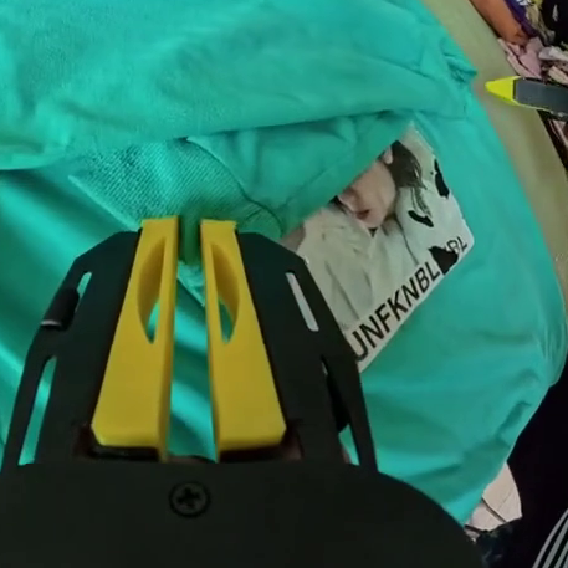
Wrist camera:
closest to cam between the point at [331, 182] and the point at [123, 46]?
the point at [123, 46]
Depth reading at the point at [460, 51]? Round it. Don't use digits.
twenty inches
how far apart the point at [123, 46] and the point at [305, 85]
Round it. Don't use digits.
seven inches
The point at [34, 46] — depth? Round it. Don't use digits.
seven inches
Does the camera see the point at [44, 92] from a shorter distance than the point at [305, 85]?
yes
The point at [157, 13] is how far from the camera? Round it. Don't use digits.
nine inches
